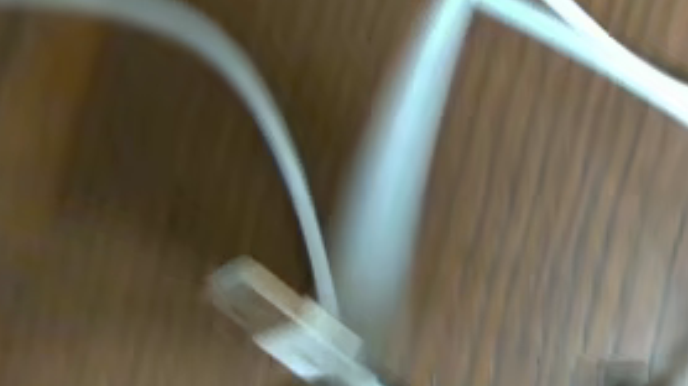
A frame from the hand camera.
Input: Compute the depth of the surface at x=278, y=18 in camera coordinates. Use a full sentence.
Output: The range from the camera to the surface at x=278, y=18 is 15.3 centimetres.
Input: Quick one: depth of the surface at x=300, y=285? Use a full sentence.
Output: The depth of the surface at x=300, y=285 is 15.6 centimetres.
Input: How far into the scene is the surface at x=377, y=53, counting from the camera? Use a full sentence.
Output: Measured from the camera, the surface at x=377, y=53 is 15.0 centimetres away.
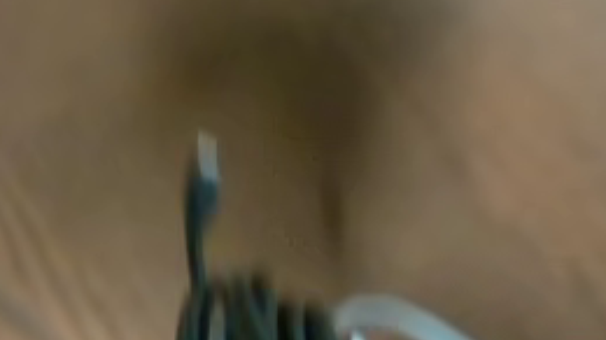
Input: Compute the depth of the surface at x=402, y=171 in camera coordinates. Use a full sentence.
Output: The range from the camera to the surface at x=402, y=171 is 35.7 centimetres.
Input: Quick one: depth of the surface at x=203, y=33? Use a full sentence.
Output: The depth of the surface at x=203, y=33 is 39.8 centimetres.
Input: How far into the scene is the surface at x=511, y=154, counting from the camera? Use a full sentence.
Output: Measured from the camera, the surface at x=511, y=154 is 36.6 centimetres away.
